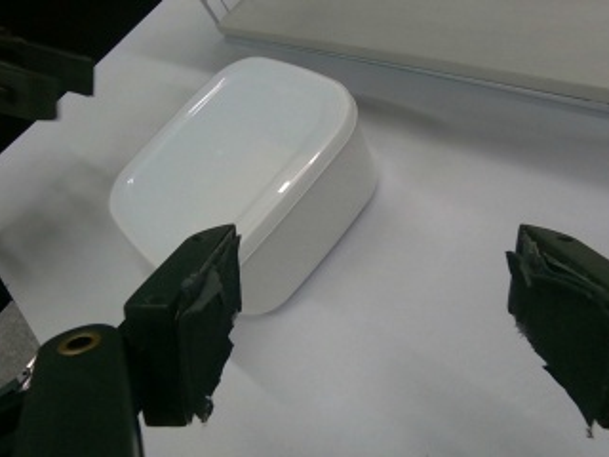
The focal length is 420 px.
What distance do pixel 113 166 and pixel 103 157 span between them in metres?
0.024

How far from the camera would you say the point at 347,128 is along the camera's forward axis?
0.188m

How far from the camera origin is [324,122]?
0.627 feet

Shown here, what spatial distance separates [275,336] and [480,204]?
0.128 m

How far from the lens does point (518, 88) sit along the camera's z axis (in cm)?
22.6

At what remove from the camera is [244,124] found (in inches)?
8.57

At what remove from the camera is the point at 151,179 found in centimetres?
22.7

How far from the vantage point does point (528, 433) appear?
0.152 m

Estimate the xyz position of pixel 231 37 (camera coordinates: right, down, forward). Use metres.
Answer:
(-0.069, -0.184, 0.403)

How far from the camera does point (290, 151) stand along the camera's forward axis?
19.3cm

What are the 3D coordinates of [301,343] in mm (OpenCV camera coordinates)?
(-1, 59, 214)

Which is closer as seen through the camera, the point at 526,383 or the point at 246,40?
the point at 526,383

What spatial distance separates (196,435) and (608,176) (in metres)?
0.240

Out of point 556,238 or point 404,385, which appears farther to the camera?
point 404,385

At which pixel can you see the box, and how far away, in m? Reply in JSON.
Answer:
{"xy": [242, 162], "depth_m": 0.204}

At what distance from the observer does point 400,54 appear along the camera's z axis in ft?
0.884

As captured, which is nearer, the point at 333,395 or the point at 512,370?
the point at 512,370
